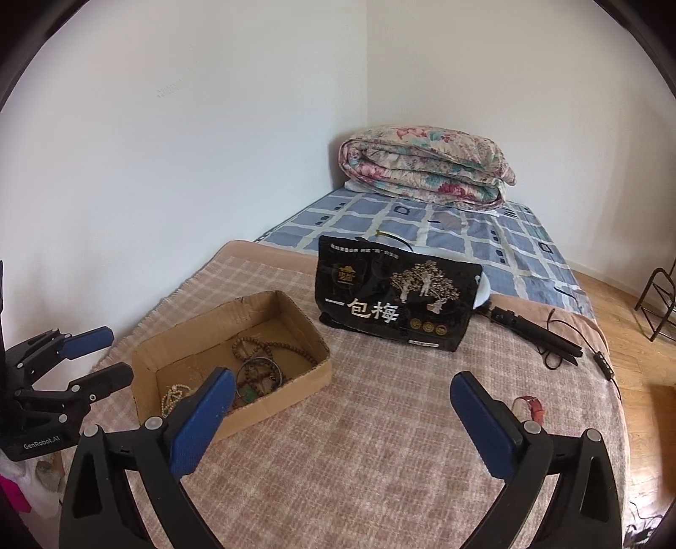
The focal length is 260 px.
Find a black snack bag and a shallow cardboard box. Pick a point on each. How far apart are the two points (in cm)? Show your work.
Black snack bag: at (397, 298), depth ≈ 37.3 cm
Shallow cardboard box: at (319, 372), depth ≈ 30.1 cm
Difference in the image plane ≈ 13.9 cm
Depth difference = 37.3 - 30.1 = 7.2 cm
Total distance = √(difference in the image plane² + depth difference²) = √(13.9² + 7.2²) = 15.7 cm
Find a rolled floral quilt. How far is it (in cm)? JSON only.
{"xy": [427, 167], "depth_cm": 93.7}
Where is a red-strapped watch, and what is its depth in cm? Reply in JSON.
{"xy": [533, 406], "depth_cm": 23.3}
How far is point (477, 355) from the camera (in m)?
0.373
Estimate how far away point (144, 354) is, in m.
0.307
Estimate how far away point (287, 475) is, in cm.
23.8
